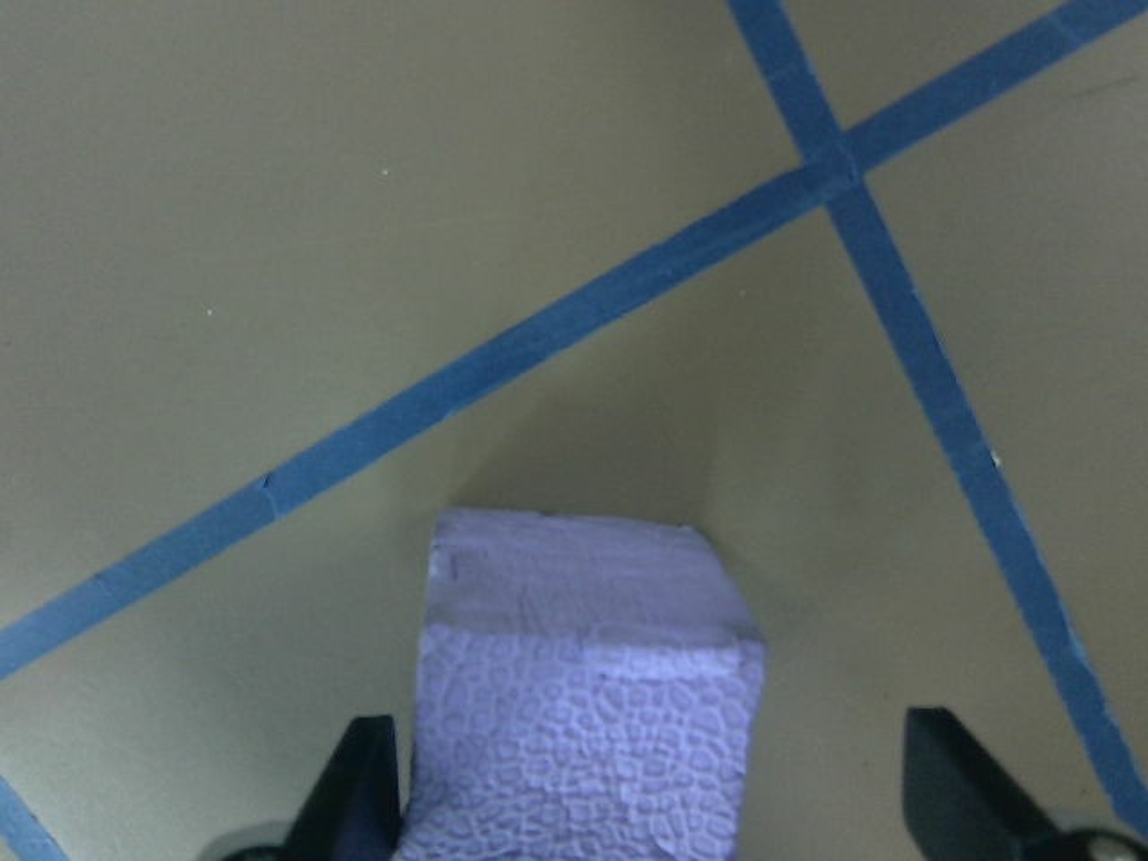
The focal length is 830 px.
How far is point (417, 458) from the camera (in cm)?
18.5
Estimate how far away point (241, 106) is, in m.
0.169
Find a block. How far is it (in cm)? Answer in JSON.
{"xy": [592, 662], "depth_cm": 13.1}
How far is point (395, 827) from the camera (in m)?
0.141
